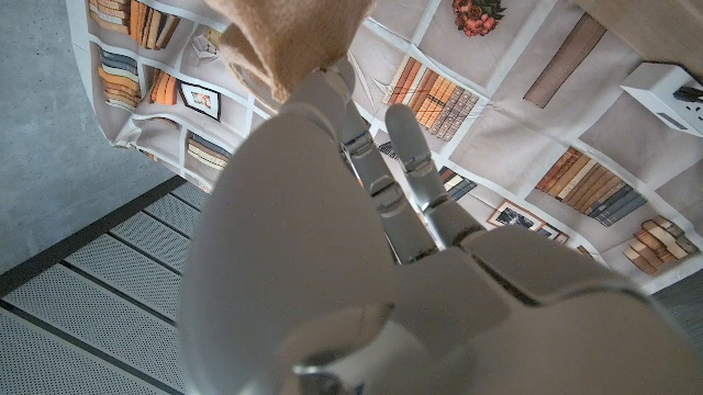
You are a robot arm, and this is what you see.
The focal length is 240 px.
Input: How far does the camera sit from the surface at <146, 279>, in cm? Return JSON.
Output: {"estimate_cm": 120.5}
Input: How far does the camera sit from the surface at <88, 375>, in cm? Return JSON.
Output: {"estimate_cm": 91.5}
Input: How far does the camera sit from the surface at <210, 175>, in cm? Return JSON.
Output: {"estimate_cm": 80.4}
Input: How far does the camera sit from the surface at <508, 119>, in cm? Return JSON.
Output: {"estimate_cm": 54.1}
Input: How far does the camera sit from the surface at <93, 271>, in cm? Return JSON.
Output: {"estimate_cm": 112.7}
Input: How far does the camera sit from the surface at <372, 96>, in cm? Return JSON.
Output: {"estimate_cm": 57.6}
